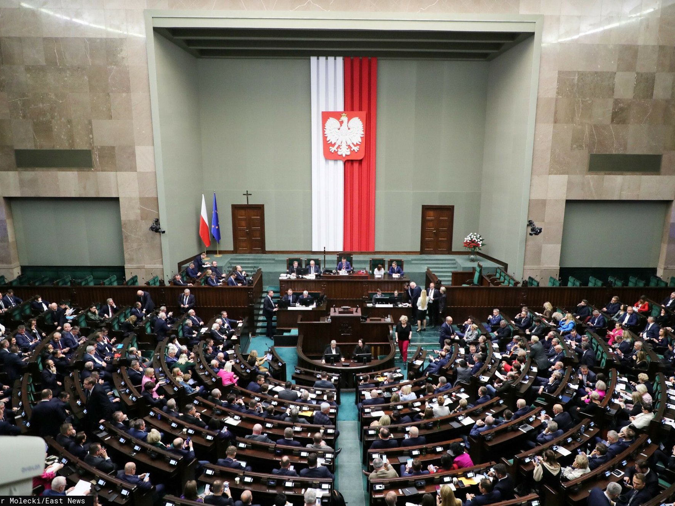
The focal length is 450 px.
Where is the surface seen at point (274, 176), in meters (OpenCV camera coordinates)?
(-2.58, -3.15, 18.58)

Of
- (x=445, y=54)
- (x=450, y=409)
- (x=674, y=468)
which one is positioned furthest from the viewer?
(x=445, y=54)

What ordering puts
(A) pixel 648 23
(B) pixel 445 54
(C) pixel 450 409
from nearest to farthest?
(C) pixel 450 409
(A) pixel 648 23
(B) pixel 445 54

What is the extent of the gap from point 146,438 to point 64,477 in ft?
4.35

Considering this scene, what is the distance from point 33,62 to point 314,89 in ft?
30.9

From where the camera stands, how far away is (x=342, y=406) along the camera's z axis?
9.27 m

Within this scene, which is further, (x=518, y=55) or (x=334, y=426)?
(x=518, y=55)

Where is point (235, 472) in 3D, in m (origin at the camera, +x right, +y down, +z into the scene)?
(-1.36, 2.92, 5.98)

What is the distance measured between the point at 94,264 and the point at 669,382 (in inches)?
671

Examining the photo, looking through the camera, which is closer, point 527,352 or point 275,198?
point 527,352

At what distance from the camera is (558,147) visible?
591 inches

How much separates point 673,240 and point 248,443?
643 inches

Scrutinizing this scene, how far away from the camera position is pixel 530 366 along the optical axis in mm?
9269

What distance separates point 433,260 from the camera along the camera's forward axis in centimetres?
1814

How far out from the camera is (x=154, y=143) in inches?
581

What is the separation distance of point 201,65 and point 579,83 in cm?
1367

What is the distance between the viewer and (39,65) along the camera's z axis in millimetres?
14345

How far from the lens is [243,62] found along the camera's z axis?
17775 millimetres

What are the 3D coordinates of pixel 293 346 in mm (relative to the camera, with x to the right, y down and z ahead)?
(-1204, 2565, 12371)

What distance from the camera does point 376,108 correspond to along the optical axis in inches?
708

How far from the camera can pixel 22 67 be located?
14.3 m

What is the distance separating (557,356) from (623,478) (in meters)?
4.01

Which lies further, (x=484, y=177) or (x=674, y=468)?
(x=484, y=177)
